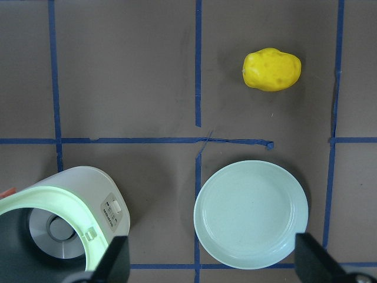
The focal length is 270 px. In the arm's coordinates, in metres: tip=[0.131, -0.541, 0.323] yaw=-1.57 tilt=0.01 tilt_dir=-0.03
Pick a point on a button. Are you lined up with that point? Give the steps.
Button: pixel (115, 208)
Where the gripper would land: (197, 159)
Offset right in the picture ~ -0.126 m
Offset up in the picture ~ -0.061 m
Picture right, in the arm's axes = (cos(yaw), sin(yaw)) = (cos(-1.57), sin(-1.57)) = (0.001, -1.000)
Picture up, in the arm's axes = (-sin(yaw), cos(yaw)) = (1.000, 0.001)
Move = offset right * picture right + offset up * picture up = -0.126 * (0.001, -1.000) + (-0.061) * (1.000, 0.001) = (-0.061, 0.126) m
Target = tip + move = (0.131, -0.541) + (-0.061, 0.126) = (0.070, -0.415) m
Distance to move = sqrt((-0.061)**2 + 0.126**2) = 0.140 m
Lined up (within 0.02 m)? 0.140 >= 0.02, so no
